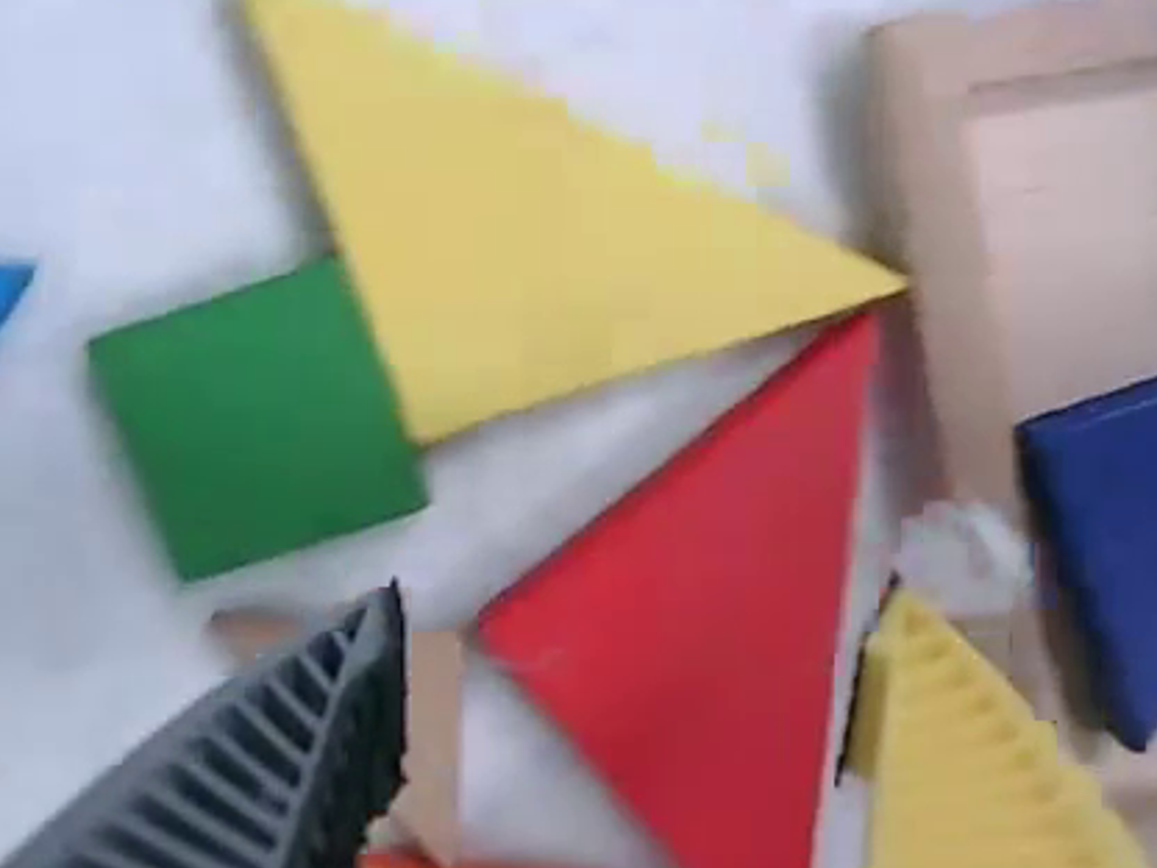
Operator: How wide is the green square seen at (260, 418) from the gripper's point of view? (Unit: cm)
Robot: Approximately 3.6 cm
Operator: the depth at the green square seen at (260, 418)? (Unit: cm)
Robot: Approximately 16.7 cm
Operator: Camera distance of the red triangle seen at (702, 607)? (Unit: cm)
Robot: Approximately 17.1 cm
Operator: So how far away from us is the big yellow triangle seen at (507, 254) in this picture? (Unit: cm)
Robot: Approximately 16.6 cm
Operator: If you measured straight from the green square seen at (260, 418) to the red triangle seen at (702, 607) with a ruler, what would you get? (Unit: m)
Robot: Approximately 0.065 m
